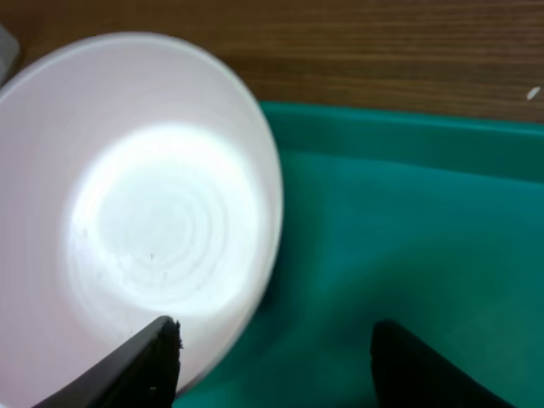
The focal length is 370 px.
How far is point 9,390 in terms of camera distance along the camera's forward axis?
11.1 centimetres

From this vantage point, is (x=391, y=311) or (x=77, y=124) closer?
(x=391, y=311)

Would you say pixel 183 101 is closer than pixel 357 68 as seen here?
Yes

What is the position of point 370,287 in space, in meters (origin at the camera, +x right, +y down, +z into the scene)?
(0.035, 0.030, 0.131)

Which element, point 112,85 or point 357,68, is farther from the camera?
point 357,68

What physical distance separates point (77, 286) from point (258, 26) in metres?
0.16

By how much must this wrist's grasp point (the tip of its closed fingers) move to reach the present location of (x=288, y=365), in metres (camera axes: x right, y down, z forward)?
(0.005, 0.023, 0.035)

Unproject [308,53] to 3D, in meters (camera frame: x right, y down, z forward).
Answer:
(0.018, -0.075, 0.182)

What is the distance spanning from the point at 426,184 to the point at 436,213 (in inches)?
0.48

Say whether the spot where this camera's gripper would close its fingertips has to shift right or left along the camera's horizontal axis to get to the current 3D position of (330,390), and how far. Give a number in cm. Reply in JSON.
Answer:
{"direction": "right", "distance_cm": 1.9}

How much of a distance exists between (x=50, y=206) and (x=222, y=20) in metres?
0.14

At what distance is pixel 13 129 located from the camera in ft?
0.48

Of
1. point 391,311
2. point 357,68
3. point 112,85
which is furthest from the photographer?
point 357,68

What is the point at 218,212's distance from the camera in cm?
14.8

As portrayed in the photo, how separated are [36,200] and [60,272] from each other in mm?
33

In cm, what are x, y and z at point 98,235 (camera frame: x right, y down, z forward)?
(-7.6, 1.4, 16.0)

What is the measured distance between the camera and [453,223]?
0.13 metres

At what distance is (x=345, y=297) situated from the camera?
0.435ft

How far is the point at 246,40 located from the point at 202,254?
0.399 ft

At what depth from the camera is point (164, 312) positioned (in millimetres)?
145

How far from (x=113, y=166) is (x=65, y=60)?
0.04 m

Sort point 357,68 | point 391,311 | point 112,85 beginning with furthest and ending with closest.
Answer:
point 357,68, point 112,85, point 391,311

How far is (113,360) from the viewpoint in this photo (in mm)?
68

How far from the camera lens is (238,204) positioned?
14.5 centimetres

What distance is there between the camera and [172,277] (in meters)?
0.15

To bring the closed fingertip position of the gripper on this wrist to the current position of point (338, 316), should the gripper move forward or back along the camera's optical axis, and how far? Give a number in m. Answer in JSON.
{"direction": "forward", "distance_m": 0.036}

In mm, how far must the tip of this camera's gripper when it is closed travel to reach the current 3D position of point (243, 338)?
48
